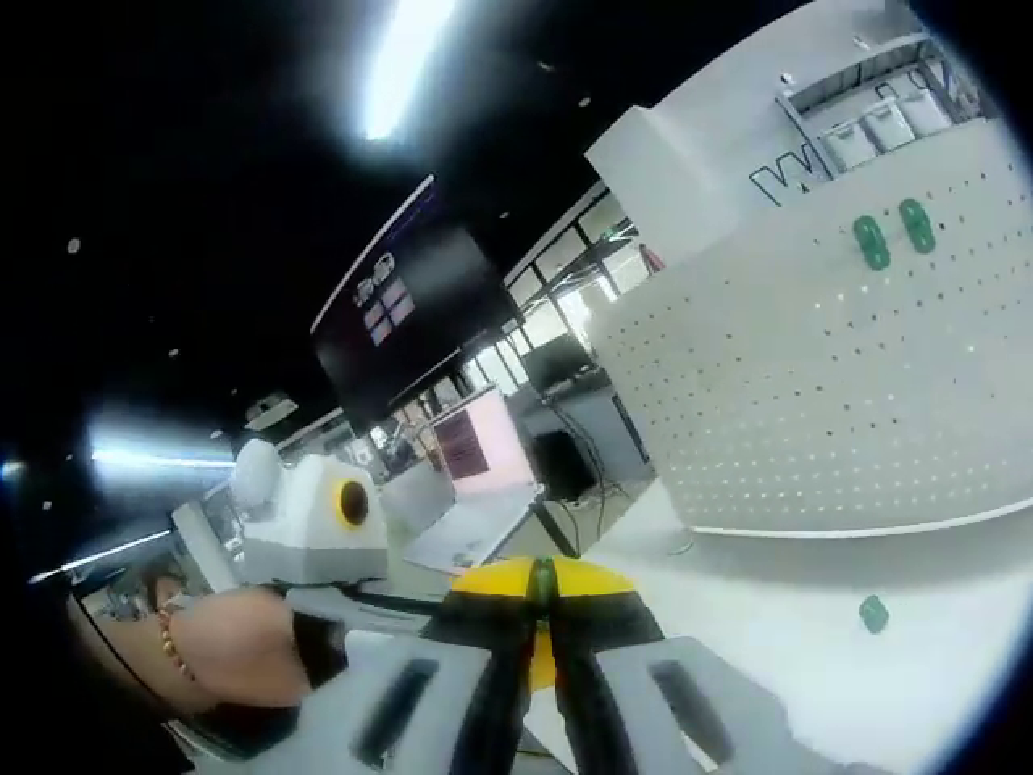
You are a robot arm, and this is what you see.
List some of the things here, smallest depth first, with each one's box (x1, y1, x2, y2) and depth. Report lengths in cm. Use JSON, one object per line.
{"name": "large black monitor", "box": [312, 181, 513, 433], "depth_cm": 61.0}
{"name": "laptop", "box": [404, 389, 541, 575], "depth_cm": 78.1}
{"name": "black computer monitor", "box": [523, 333, 594, 392], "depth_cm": 300.1}

